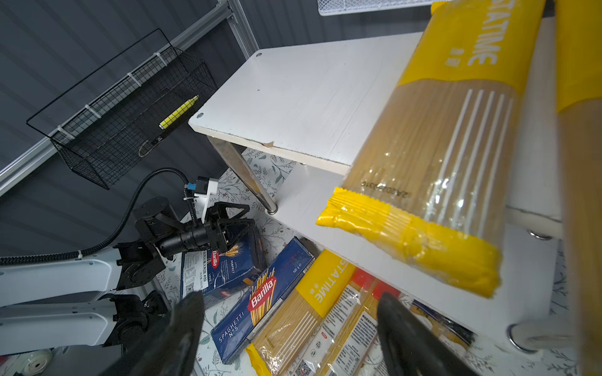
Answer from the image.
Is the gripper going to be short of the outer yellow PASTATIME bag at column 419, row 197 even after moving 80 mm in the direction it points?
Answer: No
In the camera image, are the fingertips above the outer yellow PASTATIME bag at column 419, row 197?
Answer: No
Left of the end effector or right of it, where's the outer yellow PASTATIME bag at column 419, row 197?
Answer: Right
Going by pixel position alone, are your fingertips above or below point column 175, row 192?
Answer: Below
